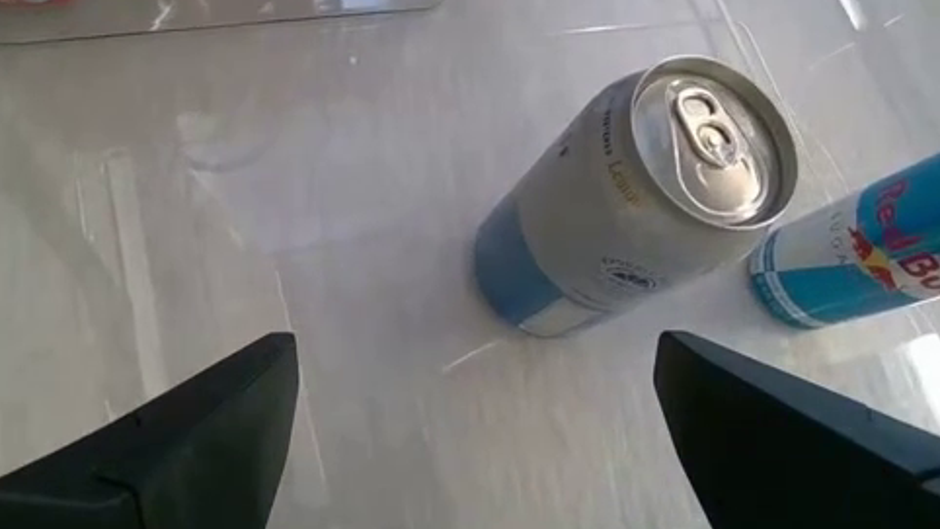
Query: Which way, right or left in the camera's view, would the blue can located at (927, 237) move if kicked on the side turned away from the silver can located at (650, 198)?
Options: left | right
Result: left
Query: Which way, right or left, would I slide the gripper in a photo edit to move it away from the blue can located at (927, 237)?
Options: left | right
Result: left
